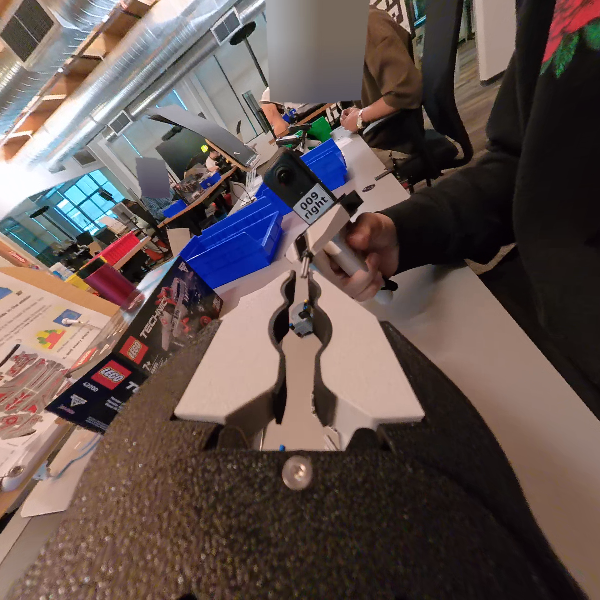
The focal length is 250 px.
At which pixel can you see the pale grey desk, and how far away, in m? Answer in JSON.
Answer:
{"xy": [454, 341], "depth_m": 0.255}

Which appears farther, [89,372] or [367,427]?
[89,372]

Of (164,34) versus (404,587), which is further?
(164,34)

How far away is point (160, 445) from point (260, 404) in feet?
0.080

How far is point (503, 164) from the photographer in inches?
11.35

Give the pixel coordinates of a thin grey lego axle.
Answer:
(304,265)

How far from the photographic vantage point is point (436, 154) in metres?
1.148

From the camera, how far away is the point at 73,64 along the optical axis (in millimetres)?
4202

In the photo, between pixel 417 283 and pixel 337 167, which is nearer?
pixel 417 283

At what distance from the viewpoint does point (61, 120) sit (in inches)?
193.82

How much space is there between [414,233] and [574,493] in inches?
9.69

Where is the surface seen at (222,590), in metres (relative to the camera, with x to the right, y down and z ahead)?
(-0.011, 0.043, 0.037)

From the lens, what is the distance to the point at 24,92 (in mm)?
3053

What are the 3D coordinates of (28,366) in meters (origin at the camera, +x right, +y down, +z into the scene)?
(-0.380, 0.093, 0.352)

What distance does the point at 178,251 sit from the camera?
11.369 ft

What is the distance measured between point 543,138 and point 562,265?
0.094m

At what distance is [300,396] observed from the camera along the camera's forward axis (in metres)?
0.300

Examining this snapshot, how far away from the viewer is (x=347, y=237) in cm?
21.9

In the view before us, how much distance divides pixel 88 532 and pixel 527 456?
24.2 centimetres
